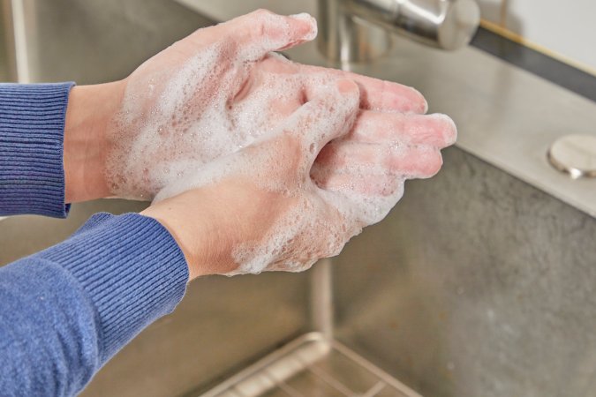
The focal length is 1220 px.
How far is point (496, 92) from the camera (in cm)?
95.6
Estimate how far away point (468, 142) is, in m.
0.90
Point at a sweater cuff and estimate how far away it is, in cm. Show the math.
Location: (124, 273)
Edges: (96, 214), (147, 324)
Size in the image = √((147 − 96)² + (324 − 214)²) = 121 px
Real size ≈ 6.6 cm
Distance = focal length × real size / size in the image = 1220 × 6.6 / 121 = 66.5 cm
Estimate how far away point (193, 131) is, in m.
0.83
